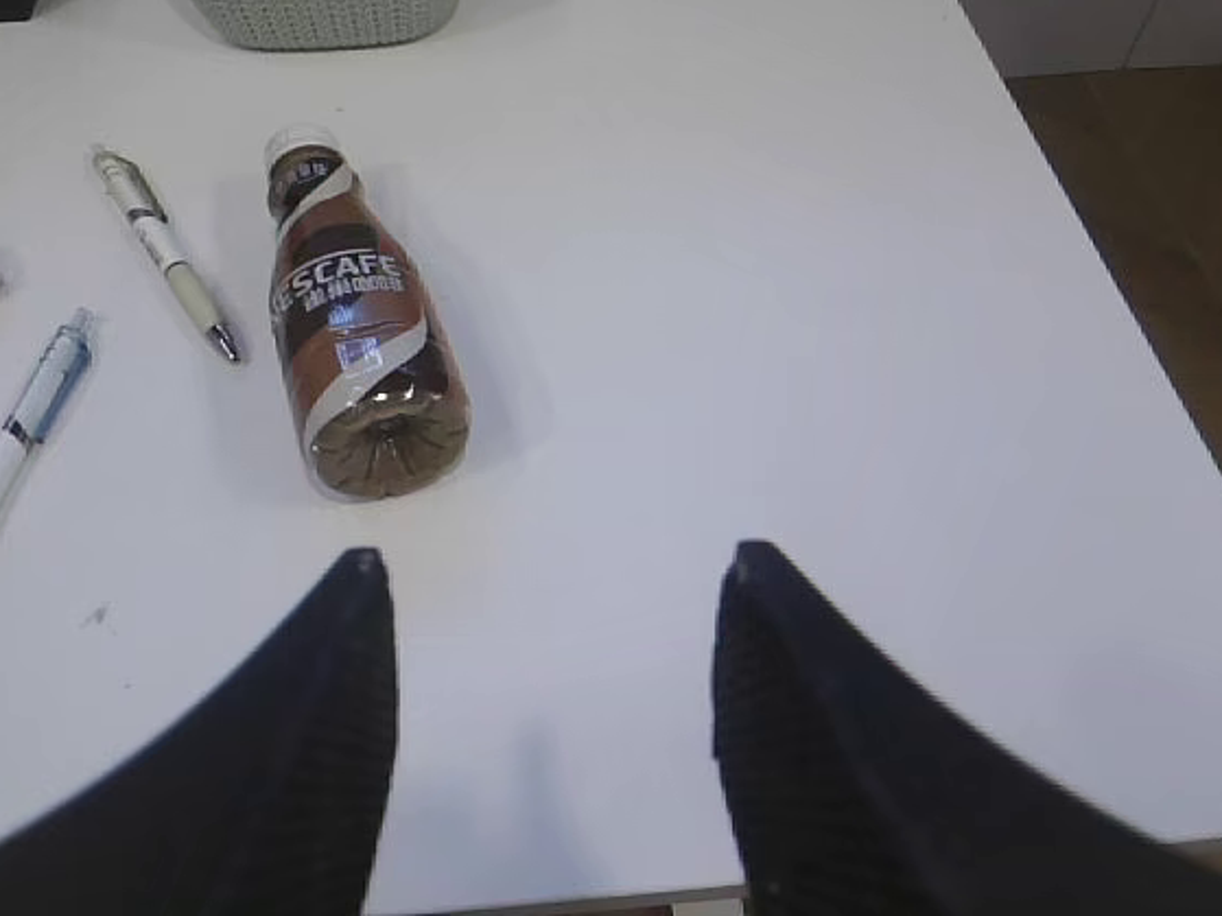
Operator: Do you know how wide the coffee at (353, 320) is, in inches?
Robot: 2.1 in
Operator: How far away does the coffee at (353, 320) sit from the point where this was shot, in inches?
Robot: 14.1 in
